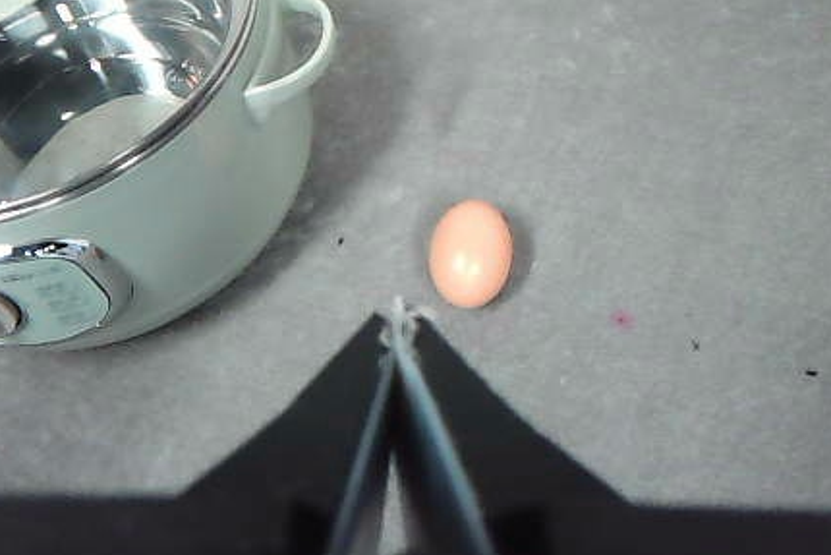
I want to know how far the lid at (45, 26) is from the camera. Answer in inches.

Around 19.8 in.

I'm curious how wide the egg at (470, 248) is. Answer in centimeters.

It's about 4.1 cm across.

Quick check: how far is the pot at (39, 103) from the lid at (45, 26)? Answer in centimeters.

Looks like 4.6 cm.

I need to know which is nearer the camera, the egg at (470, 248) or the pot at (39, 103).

Going with the egg.

